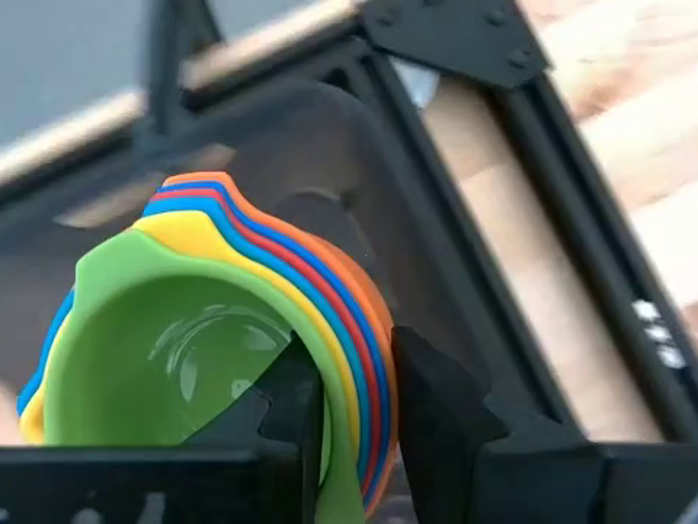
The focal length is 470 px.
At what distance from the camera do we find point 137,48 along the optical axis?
0.686 ft

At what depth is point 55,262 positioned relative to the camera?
0.201 meters

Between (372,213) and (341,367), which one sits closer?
(341,367)

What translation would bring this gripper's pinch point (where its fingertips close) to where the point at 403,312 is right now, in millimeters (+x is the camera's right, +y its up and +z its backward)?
(21, -3, -96)

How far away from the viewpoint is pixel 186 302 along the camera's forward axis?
0.107m

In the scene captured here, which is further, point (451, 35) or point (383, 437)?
point (451, 35)

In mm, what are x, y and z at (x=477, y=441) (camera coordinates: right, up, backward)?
(17, -23, -62)

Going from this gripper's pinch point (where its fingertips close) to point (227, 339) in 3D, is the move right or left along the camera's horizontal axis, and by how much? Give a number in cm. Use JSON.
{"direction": "left", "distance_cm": 3.3}

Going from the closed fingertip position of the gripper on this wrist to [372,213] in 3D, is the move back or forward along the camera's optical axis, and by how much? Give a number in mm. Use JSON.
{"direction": "forward", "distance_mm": 98}

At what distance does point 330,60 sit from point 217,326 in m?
0.131

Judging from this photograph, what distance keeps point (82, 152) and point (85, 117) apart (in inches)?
0.89

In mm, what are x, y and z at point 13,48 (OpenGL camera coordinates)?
(-158, 101, -209)

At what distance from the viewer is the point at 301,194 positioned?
0.207 meters

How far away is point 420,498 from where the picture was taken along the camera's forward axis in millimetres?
84

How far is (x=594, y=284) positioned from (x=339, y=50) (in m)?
0.146

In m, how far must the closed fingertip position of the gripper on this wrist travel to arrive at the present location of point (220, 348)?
0.036

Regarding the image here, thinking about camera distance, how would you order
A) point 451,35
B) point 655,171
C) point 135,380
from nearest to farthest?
point 135,380 < point 451,35 < point 655,171

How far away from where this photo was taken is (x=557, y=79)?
21.9 cm

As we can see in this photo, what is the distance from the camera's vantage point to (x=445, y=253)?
0.198 meters

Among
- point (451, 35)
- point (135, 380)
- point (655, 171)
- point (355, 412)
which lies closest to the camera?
point (355, 412)

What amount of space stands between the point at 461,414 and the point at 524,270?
157 mm

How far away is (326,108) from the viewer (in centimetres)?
20.3

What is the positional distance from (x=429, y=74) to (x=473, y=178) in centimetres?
4.8

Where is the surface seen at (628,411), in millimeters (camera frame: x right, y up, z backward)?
(119, -64, -208)

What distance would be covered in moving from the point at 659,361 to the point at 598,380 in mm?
24

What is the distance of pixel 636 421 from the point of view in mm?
208

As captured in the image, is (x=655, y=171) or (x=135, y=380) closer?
(x=135, y=380)
